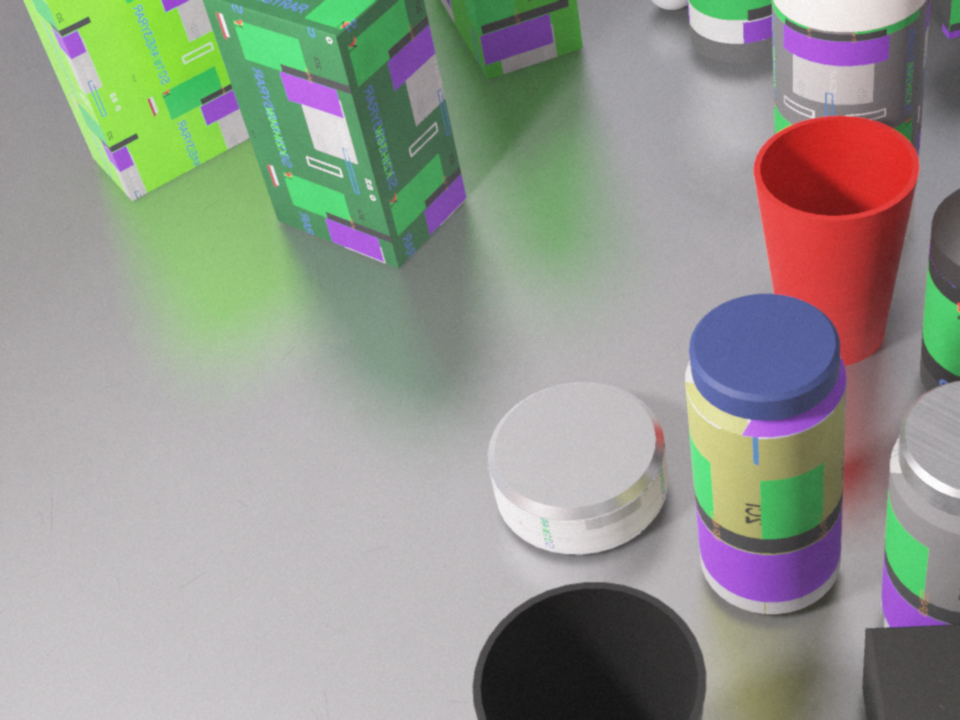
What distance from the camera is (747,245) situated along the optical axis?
32.63 inches

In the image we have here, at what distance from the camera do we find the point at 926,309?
708 millimetres

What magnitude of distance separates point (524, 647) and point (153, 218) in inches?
18.51

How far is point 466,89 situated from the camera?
97.1cm

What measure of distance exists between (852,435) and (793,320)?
0.539ft

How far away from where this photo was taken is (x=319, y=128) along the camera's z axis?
0.81m

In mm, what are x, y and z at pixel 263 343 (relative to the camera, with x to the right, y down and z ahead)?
(-122, -9, 837)

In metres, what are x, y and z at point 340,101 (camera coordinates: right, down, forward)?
(-0.074, -0.136, 0.781)

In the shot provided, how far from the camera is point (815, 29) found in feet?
2.32

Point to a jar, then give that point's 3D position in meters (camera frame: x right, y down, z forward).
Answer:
(767, 450), at (0.112, 0.035, 0.575)

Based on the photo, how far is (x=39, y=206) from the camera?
957 mm

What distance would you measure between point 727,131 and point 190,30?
33.3 cm

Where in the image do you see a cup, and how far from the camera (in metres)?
(838, 247), 0.686 metres

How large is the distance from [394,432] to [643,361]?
0.448 feet

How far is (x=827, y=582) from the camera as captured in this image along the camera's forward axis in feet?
2.15

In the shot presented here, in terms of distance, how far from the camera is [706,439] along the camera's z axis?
59.1cm

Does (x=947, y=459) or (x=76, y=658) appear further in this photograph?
(x=76, y=658)

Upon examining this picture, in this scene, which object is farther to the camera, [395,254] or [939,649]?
[395,254]

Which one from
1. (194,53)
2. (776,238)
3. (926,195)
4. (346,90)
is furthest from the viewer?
(194,53)
